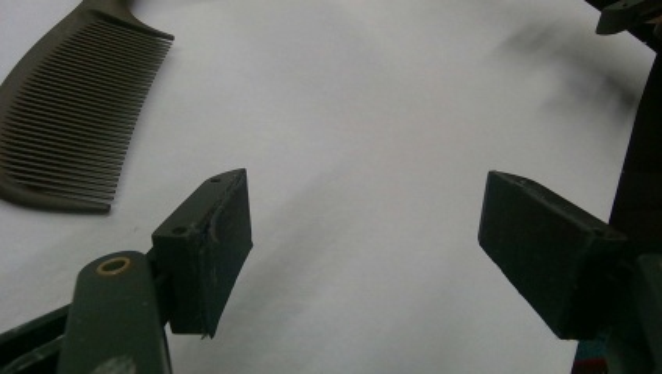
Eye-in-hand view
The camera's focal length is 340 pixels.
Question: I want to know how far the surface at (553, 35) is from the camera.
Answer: Estimated at 363 millimetres.

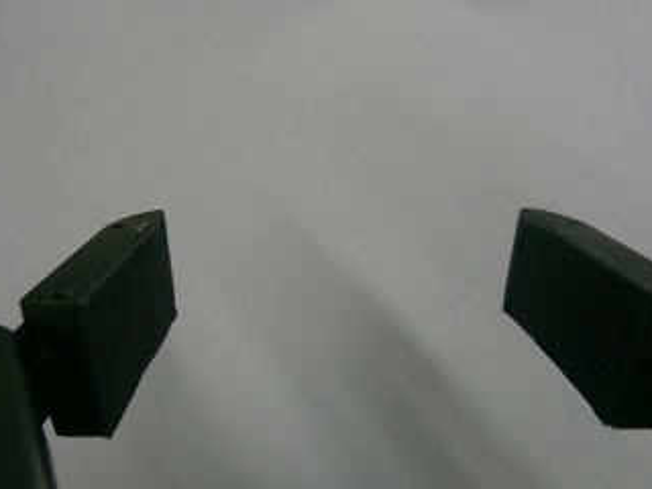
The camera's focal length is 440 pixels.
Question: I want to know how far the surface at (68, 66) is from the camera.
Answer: Estimated at 209 millimetres.

